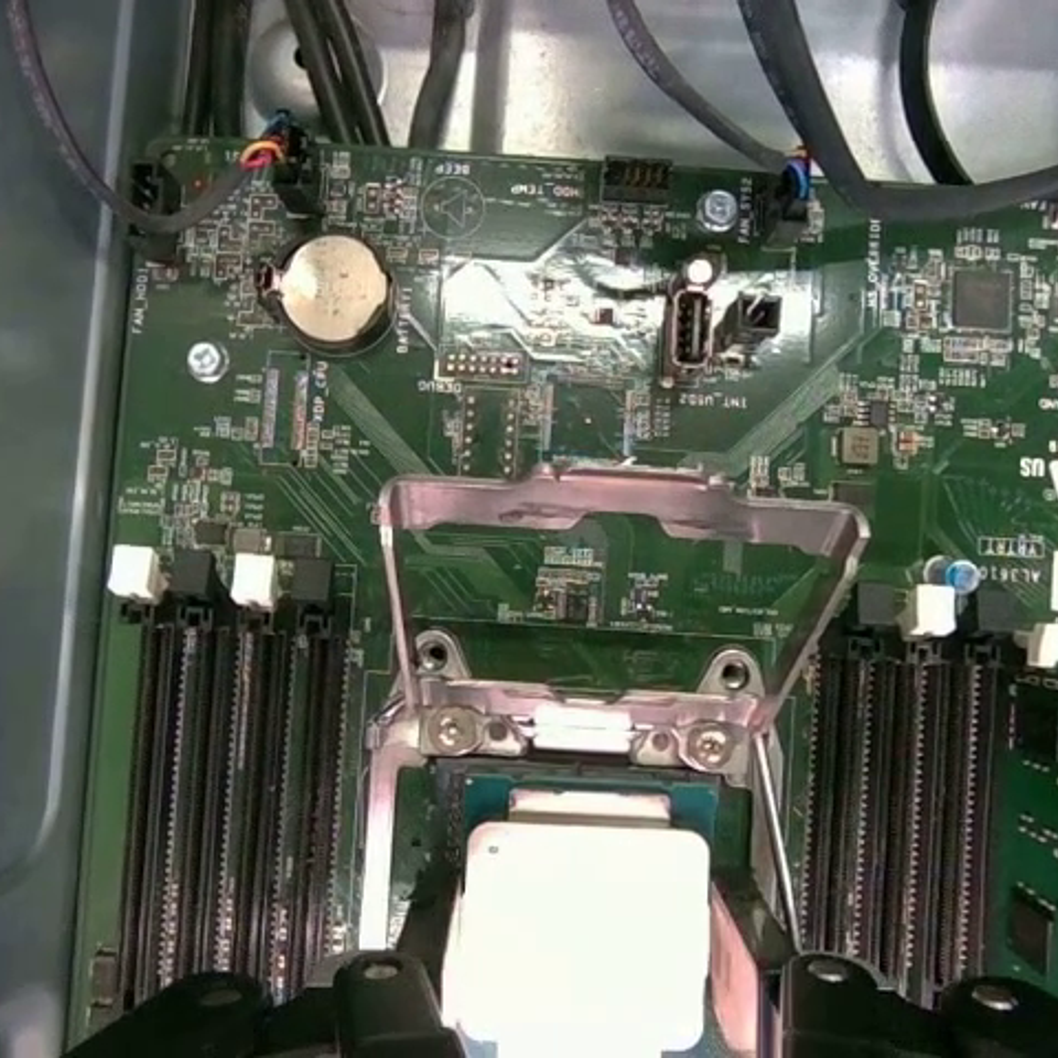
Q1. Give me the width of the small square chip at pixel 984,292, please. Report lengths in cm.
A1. It measures about 1.2 centimetres.

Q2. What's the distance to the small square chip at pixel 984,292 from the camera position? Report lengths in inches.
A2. Around 6.5 inches.

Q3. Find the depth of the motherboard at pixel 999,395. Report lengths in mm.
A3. About 166 millimetres.

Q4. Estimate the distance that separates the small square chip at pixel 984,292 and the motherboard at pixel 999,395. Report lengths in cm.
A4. About 2.0 centimetres apart.

